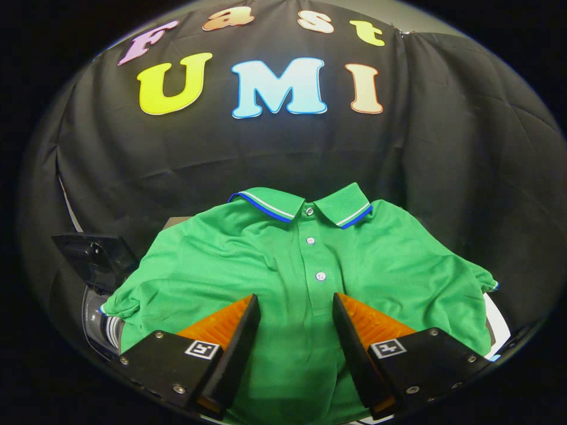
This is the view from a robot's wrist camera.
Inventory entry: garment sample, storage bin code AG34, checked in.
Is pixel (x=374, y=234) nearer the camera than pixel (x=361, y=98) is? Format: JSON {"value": true}
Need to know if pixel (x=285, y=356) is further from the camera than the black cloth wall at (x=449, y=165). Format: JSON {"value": false}
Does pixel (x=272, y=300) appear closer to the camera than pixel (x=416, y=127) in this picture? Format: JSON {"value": true}
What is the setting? It is an indoor workspace with a black cloth backdrop that has colorful letters on it.
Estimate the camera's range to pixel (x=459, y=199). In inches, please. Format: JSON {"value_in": 22}
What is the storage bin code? The storage bin code is AG34.
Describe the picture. A two-fingered gripper with orange inner pads is over a green polo shirt with blue and white collar trim, in front of a black cloth with letters spelling "Fast UMI".
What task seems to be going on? Handling or folding a shirt.
